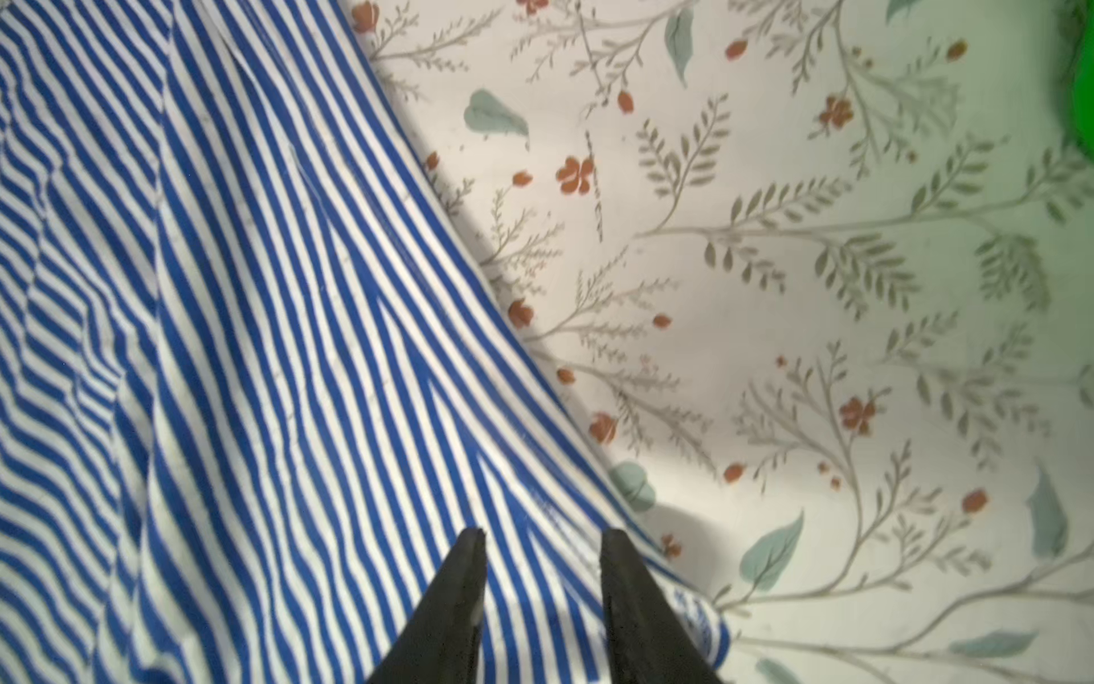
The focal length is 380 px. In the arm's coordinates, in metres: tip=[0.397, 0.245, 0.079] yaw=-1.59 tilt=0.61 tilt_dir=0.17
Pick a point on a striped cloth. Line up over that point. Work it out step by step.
Striped cloth: pixel (278, 402)
Going straight down, the gripper lands at: (558, 488)
Gap right in the picture ~ -0.126 m
Gap up in the picture ~ 0.032 m
Picture right, in the arm's axes = (cos(yaw), sin(yaw)) = (cos(-1.59), sin(-1.59)) = (-0.019, -1.000)
Picture up, in the arm's axes = (-sin(yaw), cos(yaw)) = (1.000, -0.019)
Move = gap right * picture right + gap up * picture up = -0.126 * (-0.019, -1.000) + 0.032 * (1.000, -0.019) = (0.034, 0.125) m
New position = tip + move = (0.397, 0.245) + (0.034, 0.125) = (0.431, 0.370) m
Length of the move = sqrt(0.034**2 + 0.125**2) = 0.130 m
Already lined up (within 0.02 m)? 0.130 >= 0.02, so no
